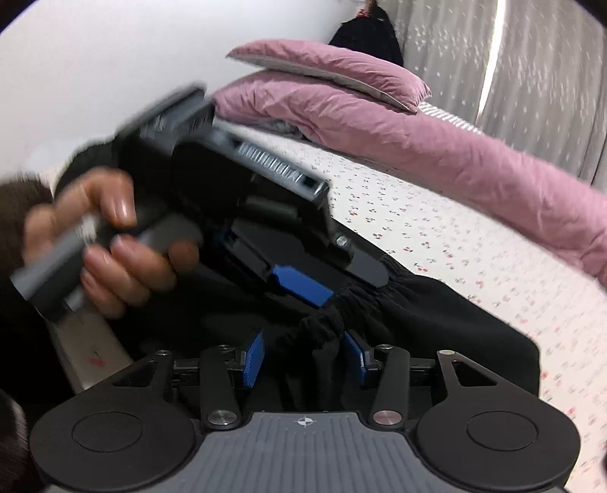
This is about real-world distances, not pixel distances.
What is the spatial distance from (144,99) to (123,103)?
0.409ft

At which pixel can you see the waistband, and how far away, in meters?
(323, 338), 0.141 meters

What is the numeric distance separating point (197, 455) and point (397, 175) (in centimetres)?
73.1

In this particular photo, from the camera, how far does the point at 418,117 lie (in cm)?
62.5

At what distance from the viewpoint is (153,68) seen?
3.319 ft

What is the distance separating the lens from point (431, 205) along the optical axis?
0.527 meters

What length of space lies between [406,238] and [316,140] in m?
0.483

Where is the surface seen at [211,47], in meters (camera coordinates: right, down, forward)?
(-0.543, -1.247, 1.191)

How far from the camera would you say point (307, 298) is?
0.651 ft

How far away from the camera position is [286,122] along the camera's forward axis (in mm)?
780

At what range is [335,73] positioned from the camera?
2.204 ft

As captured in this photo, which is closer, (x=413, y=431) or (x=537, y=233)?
(x=413, y=431)

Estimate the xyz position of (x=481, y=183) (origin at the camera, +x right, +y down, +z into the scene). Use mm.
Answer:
(417, -194, 559)

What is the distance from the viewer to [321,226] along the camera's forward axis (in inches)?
4.89

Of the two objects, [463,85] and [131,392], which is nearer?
[131,392]

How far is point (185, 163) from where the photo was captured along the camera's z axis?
0.115 metres

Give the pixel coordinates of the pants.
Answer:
(436, 334)

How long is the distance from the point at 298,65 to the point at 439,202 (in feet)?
1.919

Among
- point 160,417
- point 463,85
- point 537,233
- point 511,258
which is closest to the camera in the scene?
point 160,417
